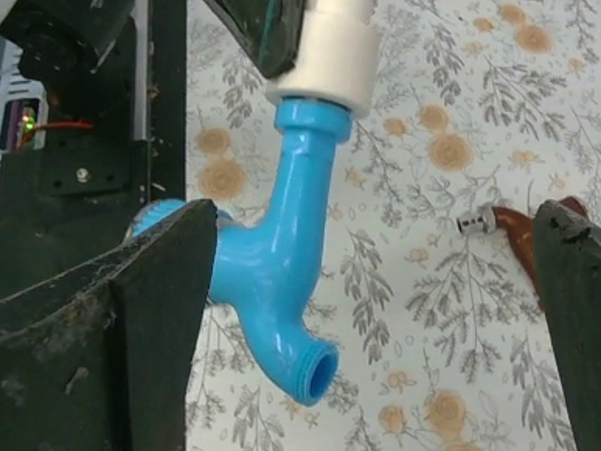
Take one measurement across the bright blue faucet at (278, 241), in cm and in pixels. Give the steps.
Physical size ~ 8.9 cm
Edge pixels: (271, 378), (287, 100)
Size in the image = sqrt((287 - 271)**2 + (378 - 100)**2) = 278 px
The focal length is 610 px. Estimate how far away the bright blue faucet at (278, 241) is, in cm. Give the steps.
Distance from the camera = focal length * physical size / size in the image = 610 * 8.9 / 278 = 19.5 cm
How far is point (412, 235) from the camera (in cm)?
50.4
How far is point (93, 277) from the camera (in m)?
0.097
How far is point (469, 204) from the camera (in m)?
0.526
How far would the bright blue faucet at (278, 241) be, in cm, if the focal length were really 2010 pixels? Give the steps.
Distance from the camera = focal length * physical size / size in the image = 2010 * 8.9 / 278 = 64.3 cm
